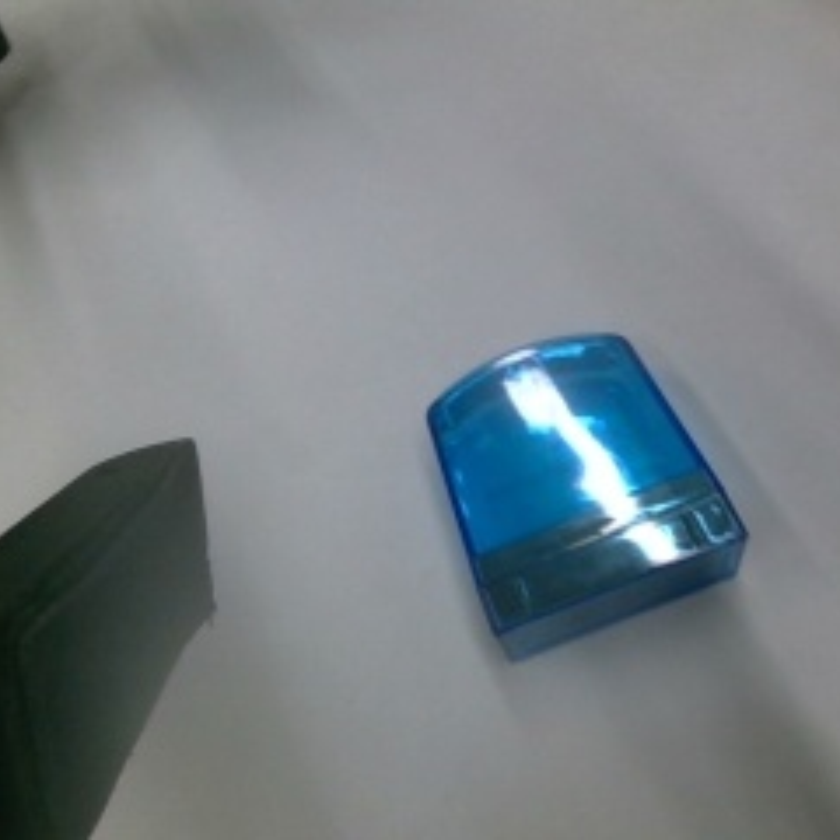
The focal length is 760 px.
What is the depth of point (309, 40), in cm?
28.0
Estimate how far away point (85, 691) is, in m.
0.07
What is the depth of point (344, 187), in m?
0.24
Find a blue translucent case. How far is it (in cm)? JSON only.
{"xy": [596, 516], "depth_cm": 14.3}
